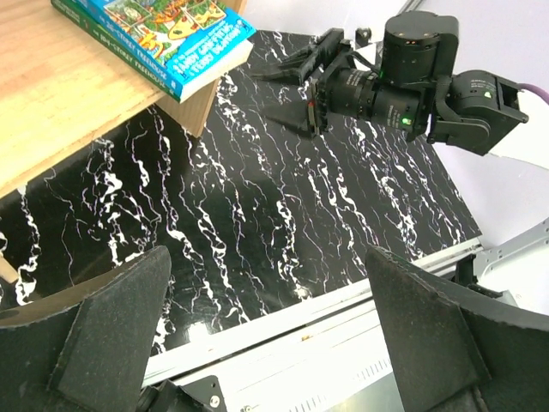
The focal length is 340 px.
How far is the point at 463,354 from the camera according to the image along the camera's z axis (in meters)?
0.075

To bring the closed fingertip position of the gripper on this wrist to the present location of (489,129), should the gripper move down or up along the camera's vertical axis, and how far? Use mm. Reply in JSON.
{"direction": "up", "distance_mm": 101}

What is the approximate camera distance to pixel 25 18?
1.266ft

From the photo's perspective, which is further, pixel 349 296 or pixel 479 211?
pixel 479 211

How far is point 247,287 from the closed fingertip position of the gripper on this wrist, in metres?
0.447

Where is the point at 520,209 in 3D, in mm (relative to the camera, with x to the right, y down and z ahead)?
(617, 0, 835)

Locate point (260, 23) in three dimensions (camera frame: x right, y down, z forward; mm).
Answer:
(-41, -494, 885)

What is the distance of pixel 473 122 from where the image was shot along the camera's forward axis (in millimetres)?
336

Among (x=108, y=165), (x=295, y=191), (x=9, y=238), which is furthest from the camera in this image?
(x=295, y=191)

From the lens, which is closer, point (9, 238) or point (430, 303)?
point (430, 303)

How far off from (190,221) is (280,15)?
2.078 ft

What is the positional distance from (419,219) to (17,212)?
31.83 inches

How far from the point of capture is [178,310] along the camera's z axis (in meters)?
0.520

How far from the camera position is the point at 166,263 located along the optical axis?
144 mm

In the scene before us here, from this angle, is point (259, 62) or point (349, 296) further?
point (259, 62)

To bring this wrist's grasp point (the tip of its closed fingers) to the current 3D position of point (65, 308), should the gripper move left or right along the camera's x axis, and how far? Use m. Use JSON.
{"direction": "left", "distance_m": 0.047}

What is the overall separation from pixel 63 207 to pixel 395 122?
49.5cm

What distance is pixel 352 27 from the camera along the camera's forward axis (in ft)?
3.324

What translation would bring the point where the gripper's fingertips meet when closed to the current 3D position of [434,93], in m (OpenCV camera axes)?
(0.169, -0.140, 0.200)

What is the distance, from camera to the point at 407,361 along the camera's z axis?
106 mm

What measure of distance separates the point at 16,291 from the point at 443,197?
0.932 metres

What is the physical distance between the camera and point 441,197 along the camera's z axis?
0.895 meters

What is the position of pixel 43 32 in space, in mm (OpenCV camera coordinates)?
(-271, -207, 386)

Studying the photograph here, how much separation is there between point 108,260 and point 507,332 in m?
0.543

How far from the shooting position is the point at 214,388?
48.5cm

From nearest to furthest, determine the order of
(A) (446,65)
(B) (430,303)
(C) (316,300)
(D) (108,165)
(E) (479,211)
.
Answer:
(B) (430,303), (A) (446,65), (D) (108,165), (C) (316,300), (E) (479,211)

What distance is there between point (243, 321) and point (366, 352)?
0.798 feet
